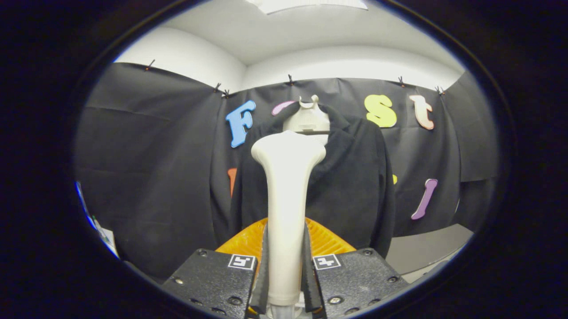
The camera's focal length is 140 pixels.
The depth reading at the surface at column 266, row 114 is 0.891 metres.
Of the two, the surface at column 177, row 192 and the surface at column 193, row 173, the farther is the surface at column 193, row 173.
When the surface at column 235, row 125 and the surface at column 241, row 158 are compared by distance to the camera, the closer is the surface at column 241, row 158.
